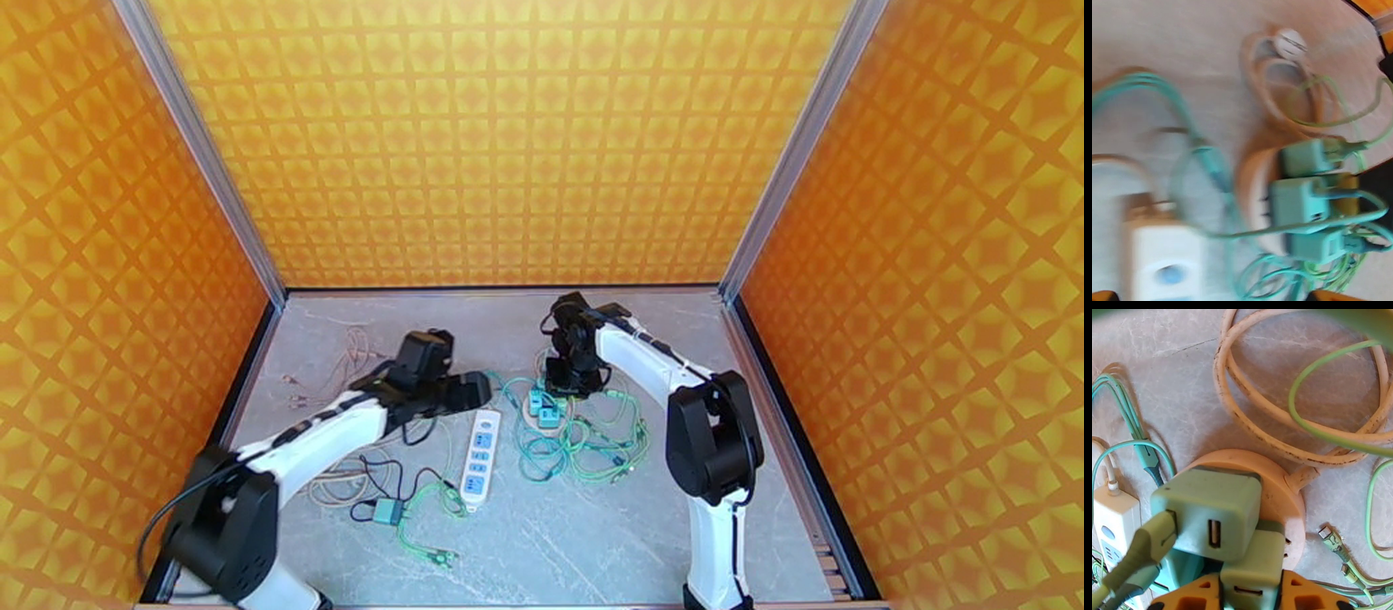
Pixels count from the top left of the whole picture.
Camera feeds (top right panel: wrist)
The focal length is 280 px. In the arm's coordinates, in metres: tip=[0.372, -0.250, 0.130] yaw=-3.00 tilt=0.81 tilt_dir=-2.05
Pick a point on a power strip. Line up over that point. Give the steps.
Power strip: pixel (1163, 283)
Where the gripper would land: (1137, 258)
Error right in the picture ≈ 0.018 m
Error up in the picture ≈ -0.018 m
Picture right, in the arm's axes = (cos(yaw), sin(yaw)) = (cos(-3.00), sin(-3.00)) = (-0.990, -0.141)
Picture up, in the arm's axes = (-sin(yaw), cos(yaw)) = (0.141, -0.990)
Move = error right × picture right + error up × picture up = 0.018 × (-0.990, -0.141) + (-0.018) × (0.141, -0.990) = (-0.020, 0.015) m
New position = tip + move = (0.372, -0.250) + (-0.020, 0.015) = (0.352, -0.235) m
Length of the move = √((-0.020)² + 0.015²) = 0.025 m
Lined up to begin with (within 0.02 m)? 0.025 ≥ 0.02, so no
